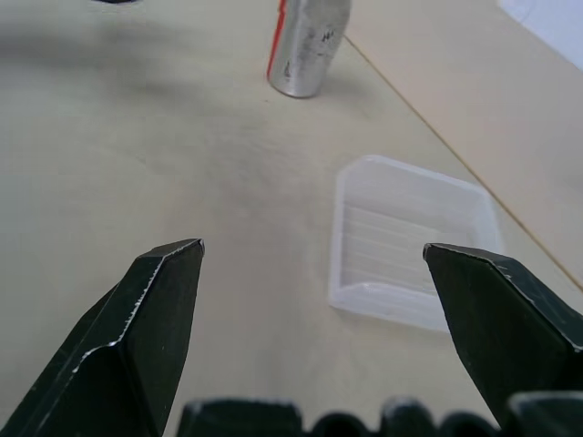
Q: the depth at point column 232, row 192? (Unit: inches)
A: About 9.9 in
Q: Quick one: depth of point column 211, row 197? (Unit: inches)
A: About 9.6 in
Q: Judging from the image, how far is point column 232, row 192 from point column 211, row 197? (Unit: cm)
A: About 1.5 cm
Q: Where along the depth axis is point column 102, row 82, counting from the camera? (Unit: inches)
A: About 11.0 in
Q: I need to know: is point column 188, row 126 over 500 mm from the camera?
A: No
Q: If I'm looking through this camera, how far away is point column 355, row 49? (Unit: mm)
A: About 427 mm
